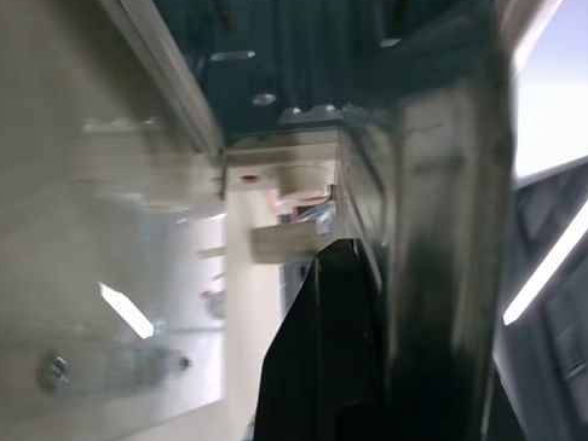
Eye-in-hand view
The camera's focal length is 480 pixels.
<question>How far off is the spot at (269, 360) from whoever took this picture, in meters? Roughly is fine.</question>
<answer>0.06 meters</answer>
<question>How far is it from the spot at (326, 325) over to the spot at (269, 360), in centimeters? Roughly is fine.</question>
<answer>1 centimeter</answer>
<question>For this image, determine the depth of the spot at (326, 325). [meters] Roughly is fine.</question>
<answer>0.07 meters</answer>
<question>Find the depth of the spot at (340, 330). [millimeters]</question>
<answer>65 millimeters</answer>
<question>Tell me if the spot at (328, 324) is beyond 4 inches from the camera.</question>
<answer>No</answer>
